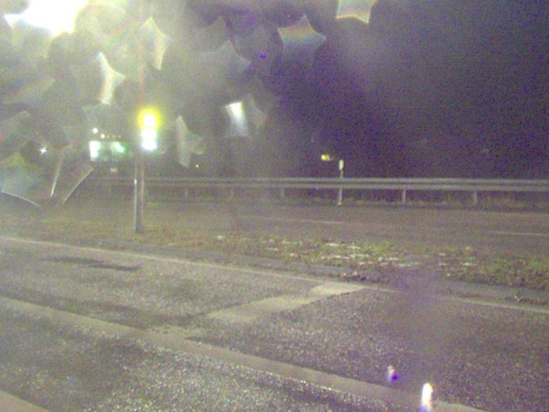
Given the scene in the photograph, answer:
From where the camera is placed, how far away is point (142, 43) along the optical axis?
1226 centimetres

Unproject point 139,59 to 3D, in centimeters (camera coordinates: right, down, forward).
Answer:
(-226, -239, 1224)

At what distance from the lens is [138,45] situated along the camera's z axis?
479 inches

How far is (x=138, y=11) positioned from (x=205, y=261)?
4.62m

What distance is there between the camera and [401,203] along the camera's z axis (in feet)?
69.1

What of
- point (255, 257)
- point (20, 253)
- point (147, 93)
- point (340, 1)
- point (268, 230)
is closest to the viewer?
point (340, 1)

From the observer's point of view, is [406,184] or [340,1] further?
[406,184]

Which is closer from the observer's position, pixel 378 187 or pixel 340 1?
pixel 340 1

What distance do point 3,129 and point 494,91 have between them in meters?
55.5

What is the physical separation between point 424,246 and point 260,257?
2.85 meters

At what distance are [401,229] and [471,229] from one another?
1.30 m

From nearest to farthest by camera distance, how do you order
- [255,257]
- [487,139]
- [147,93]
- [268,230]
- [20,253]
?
[255,257] → [20,253] → [147,93] → [268,230] → [487,139]

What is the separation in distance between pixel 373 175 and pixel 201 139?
55667mm

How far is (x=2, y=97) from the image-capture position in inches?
1272

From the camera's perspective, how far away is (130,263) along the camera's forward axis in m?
10.00

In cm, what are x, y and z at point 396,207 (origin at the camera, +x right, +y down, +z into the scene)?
(342, 4, 2058)

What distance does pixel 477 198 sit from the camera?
21.6m

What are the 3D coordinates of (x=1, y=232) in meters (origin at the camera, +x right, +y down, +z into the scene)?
(-5.02, 0.46, 13.78)

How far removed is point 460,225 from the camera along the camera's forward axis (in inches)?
574

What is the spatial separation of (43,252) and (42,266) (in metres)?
1.69

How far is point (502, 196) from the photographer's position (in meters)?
21.2

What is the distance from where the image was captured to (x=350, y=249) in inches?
392
